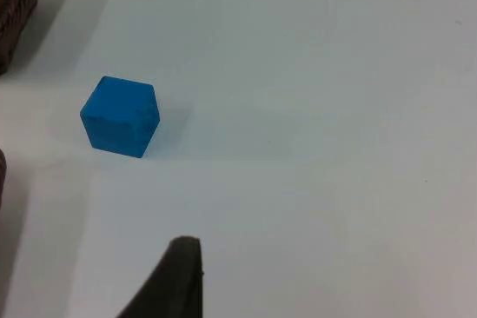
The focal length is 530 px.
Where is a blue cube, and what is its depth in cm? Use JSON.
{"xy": [120, 115], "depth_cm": 45.0}
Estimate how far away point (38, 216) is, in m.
0.445
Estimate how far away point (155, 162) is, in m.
0.476
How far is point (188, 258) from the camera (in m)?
0.102
